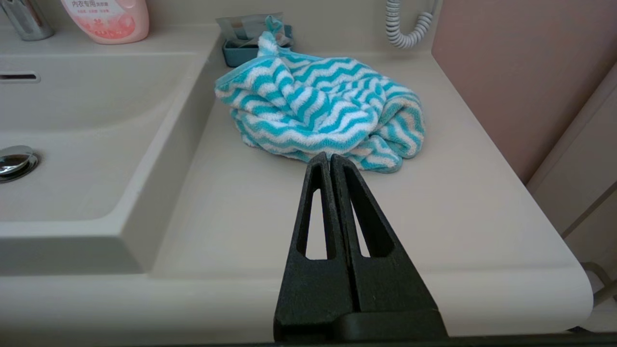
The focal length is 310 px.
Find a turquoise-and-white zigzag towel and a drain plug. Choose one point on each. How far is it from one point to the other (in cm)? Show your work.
Turquoise-and-white zigzag towel: pixel (315, 105), depth ~ 30.9 cm
Drain plug: pixel (18, 157), depth ~ 44.2 cm
Offset in the image plane ~ 43.1 cm
Depth offset = 44.2 - 30.9 = 13.3 cm
Straight-line distance = sqrt(offset in the image plane**2 + depth offset**2) = sqrt(43.1**2 + 13.3**2) = 45.1 cm
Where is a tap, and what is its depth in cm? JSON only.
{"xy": [31, 29], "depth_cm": 46.8}
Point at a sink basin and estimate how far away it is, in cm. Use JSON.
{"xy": [106, 107], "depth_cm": 47.5}
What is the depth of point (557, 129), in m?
0.67
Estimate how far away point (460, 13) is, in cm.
51.0
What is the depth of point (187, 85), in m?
0.39
